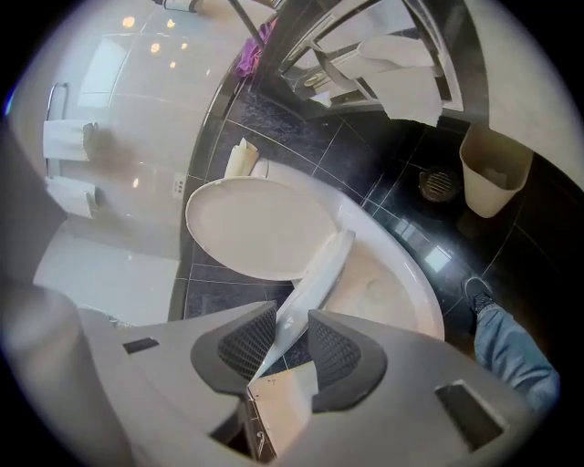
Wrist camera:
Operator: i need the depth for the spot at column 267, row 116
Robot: Approximately 0.388 meters.
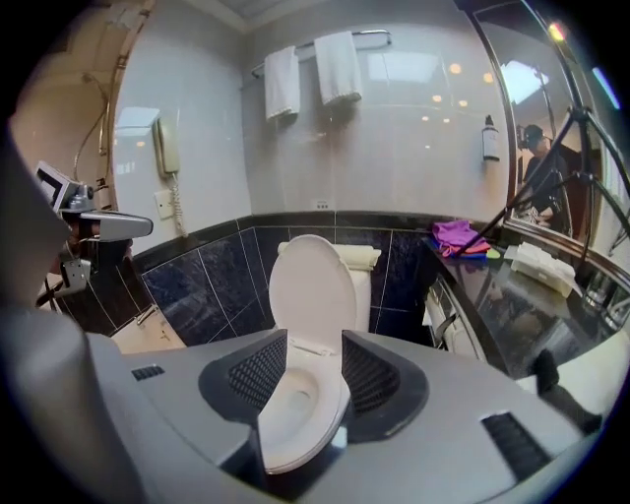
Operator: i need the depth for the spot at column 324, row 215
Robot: Approximately 0.615 meters.
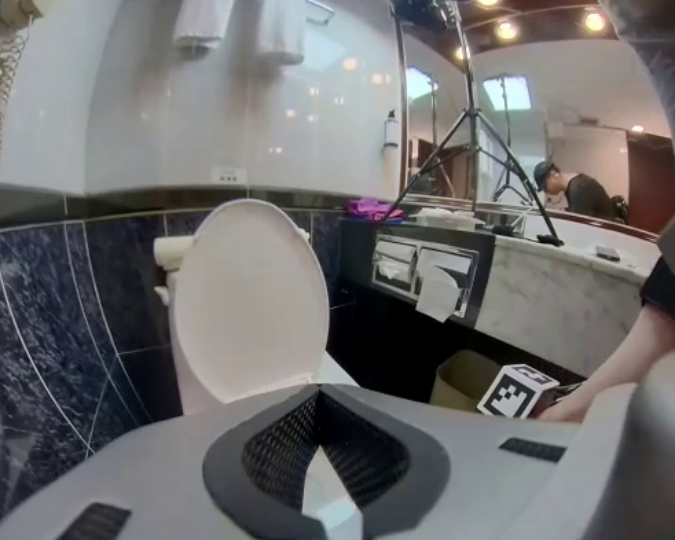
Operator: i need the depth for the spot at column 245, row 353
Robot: Approximately 0.409 meters.
